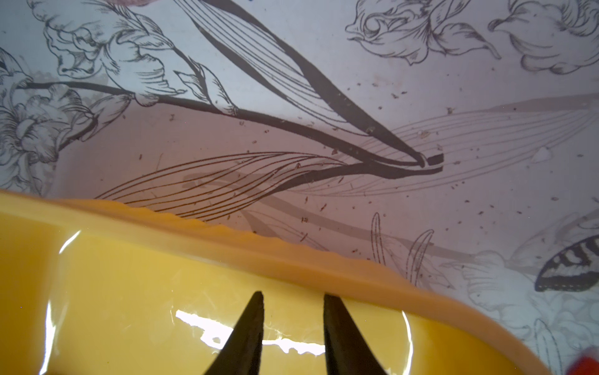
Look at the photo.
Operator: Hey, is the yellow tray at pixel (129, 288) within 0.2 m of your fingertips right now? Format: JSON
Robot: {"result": true}
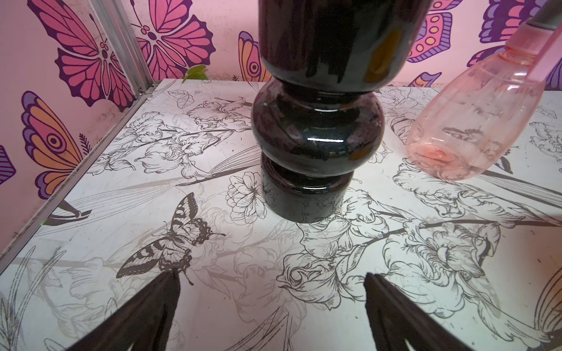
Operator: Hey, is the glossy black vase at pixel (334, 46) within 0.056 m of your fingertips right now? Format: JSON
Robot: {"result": false}
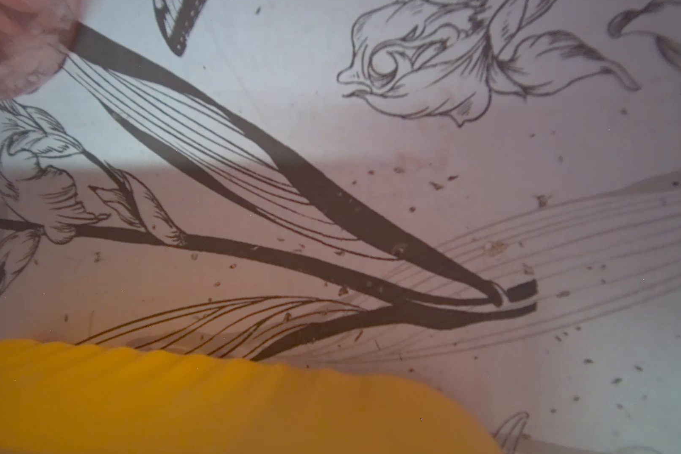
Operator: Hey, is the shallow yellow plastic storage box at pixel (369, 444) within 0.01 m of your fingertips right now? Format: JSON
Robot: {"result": false}
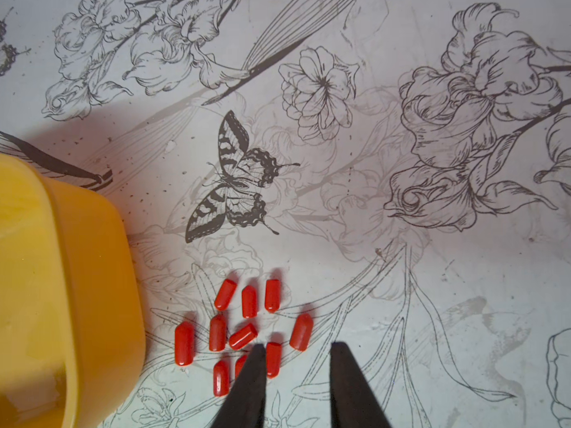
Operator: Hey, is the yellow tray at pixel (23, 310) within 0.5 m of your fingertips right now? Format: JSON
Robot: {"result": true}
